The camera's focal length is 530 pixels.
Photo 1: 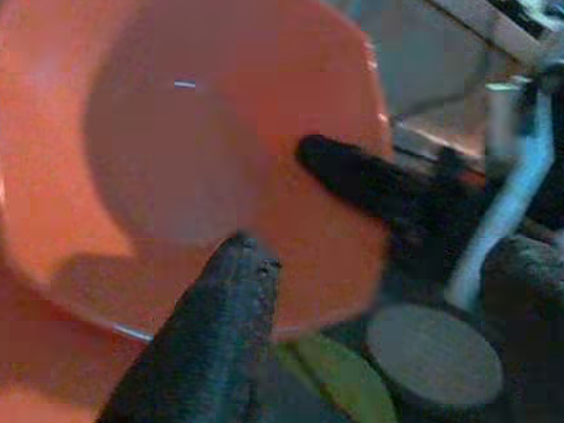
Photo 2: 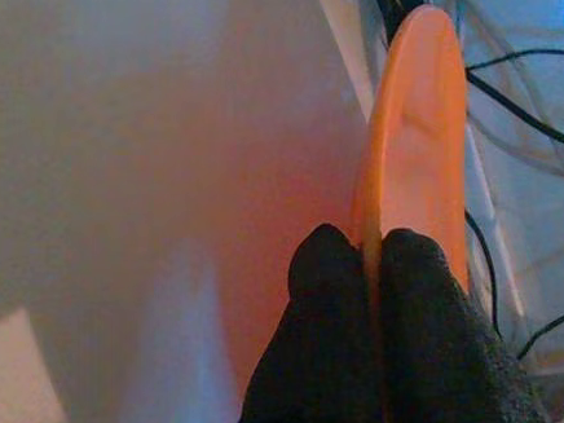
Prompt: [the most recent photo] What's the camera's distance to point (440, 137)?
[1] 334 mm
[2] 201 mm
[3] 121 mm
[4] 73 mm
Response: [2] 201 mm

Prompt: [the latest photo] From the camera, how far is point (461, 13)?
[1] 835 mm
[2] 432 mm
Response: [2] 432 mm

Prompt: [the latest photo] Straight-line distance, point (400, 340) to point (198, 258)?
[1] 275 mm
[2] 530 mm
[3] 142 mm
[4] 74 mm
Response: [4] 74 mm

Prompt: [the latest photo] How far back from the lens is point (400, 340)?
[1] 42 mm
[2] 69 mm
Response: [2] 69 mm

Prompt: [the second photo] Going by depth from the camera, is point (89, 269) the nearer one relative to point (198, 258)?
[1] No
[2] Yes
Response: [2] Yes

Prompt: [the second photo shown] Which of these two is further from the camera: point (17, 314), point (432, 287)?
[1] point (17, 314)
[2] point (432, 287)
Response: [1] point (17, 314)

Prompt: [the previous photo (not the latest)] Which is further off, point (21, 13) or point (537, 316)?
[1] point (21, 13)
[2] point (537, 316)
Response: [1] point (21, 13)

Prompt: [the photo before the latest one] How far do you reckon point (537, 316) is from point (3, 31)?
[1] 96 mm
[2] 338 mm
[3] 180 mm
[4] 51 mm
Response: [3] 180 mm

